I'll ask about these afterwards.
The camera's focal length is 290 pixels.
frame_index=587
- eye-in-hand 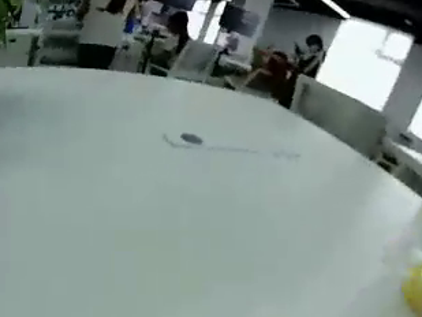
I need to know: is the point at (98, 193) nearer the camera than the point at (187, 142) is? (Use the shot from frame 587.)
Yes
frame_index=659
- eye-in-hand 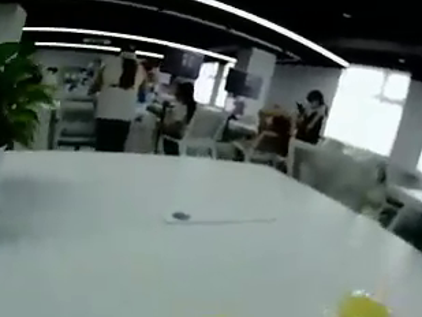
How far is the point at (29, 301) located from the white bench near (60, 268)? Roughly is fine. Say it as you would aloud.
Eight centimetres
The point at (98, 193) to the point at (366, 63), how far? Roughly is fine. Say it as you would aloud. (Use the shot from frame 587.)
Five hundred forty centimetres
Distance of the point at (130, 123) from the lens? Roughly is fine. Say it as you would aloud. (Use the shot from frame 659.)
Two hundred eighty-three centimetres
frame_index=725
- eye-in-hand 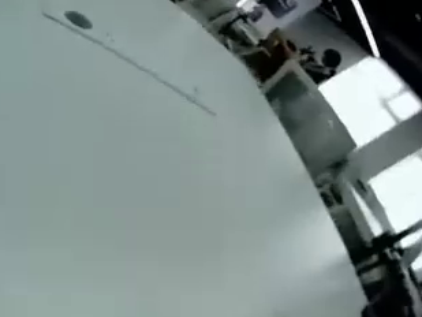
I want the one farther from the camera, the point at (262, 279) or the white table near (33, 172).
The point at (262, 279)
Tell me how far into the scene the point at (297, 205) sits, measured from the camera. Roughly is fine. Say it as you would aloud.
Fifty-one centimetres
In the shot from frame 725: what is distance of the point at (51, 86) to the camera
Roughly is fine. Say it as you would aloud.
Twenty centimetres
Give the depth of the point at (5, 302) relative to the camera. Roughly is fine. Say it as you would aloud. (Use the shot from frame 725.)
Nine centimetres
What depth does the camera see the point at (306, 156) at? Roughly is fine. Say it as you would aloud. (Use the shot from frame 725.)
Ninety-nine centimetres
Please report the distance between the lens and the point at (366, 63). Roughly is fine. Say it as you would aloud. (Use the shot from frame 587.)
Four hundred forty-eight centimetres
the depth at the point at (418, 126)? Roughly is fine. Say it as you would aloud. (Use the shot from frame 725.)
Three hundred eighty-seven centimetres
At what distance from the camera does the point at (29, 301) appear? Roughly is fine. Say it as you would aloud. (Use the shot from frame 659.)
Twenty-seven centimetres
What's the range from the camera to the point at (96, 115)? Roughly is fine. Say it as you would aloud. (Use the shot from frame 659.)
Two hundred sixty-six centimetres
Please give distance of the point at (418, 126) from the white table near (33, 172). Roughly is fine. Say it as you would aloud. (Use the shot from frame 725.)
Five hundred thirteen centimetres
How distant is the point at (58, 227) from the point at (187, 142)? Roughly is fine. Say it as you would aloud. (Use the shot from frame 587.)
Twenty-eight centimetres
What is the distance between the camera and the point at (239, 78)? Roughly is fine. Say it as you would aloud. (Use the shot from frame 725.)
Eighty-three centimetres
